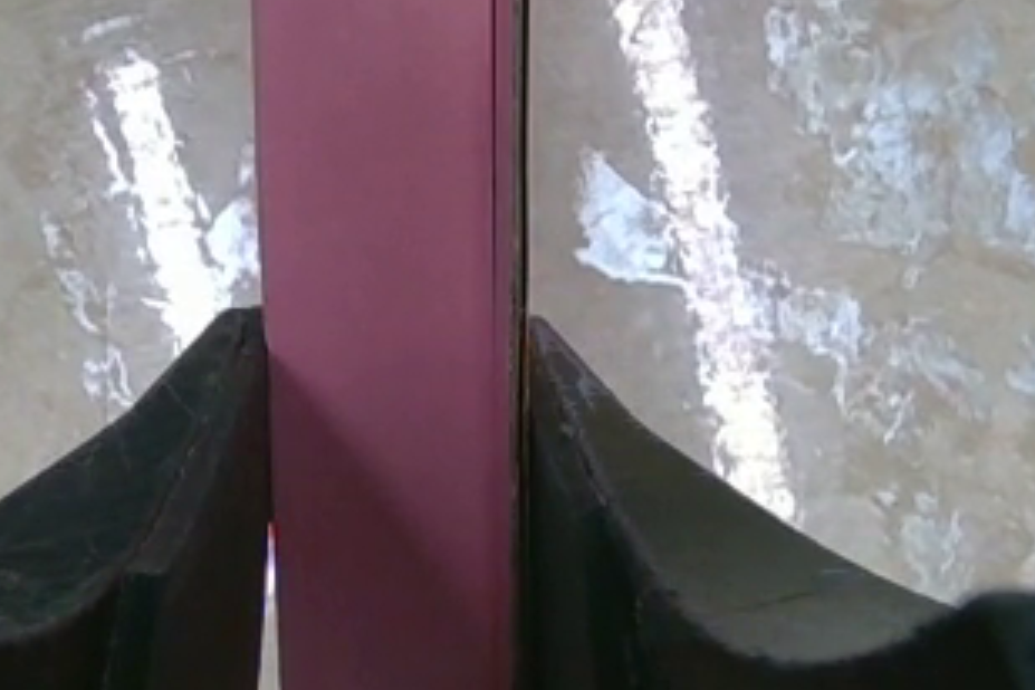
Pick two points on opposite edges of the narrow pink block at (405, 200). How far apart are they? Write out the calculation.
True span: about 2.5 cm
Opposite edges: (259, 200), (517, 200)
Span in pixels = 517 - 259 = 258 px
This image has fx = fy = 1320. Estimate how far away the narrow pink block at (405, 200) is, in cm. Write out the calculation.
Distance = focal length * true span / span in pixels = 1320 * 2.5 / 258 = 12.8 cm
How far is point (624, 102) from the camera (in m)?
0.23
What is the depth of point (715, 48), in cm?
23.0
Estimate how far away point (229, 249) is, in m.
0.24
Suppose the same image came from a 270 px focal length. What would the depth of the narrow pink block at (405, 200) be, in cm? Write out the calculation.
Distance = focal length * true span / span in pixels = 270 * 2.5 / 258 = 2.6 cm
